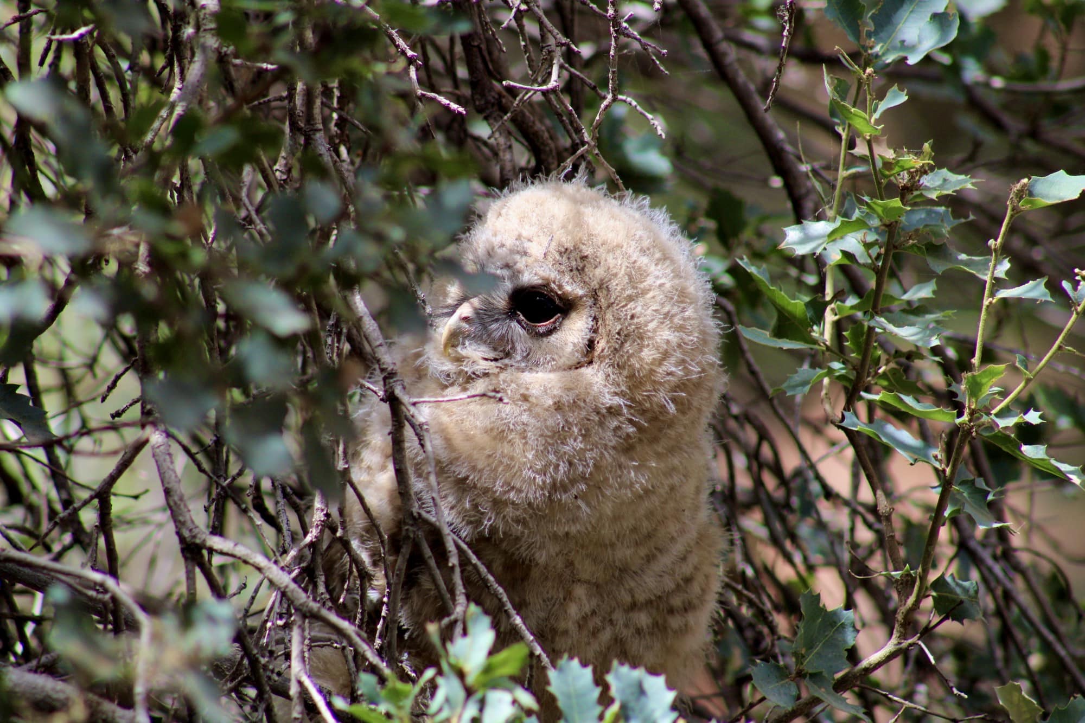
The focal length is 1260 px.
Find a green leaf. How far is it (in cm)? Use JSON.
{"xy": [893, 439], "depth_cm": 45.5}
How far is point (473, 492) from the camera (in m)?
0.474
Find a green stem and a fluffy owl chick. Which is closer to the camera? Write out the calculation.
Green stem: pixel (994, 266), depth ≈ 43.3 cm
Fluffy owl chick: pixel (572, 433), depth ≈ 48.0 cm
Compare the depths: 43.3 < 48.0
Closer: green stem
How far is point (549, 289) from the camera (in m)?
0.504
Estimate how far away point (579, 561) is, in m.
0.480
